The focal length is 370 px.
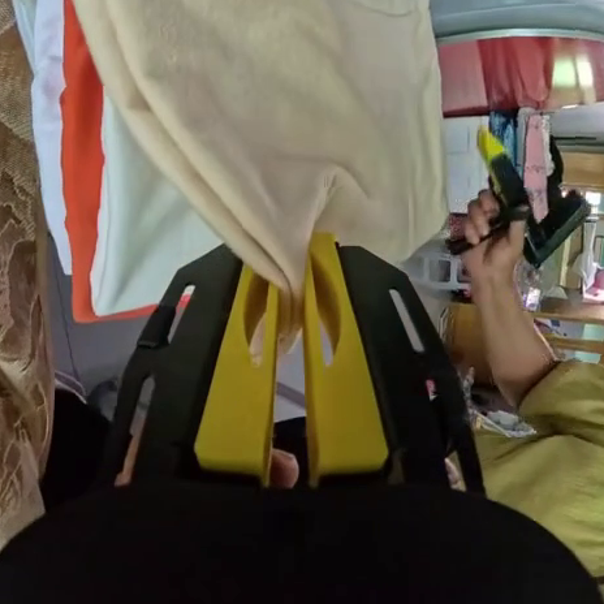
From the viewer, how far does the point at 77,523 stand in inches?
1.92

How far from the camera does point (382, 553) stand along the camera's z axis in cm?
4.9

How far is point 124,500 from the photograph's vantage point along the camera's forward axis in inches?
2.09

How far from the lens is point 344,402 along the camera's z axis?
7.6cm

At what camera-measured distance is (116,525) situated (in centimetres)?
4.9

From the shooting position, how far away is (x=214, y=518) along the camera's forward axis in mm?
53
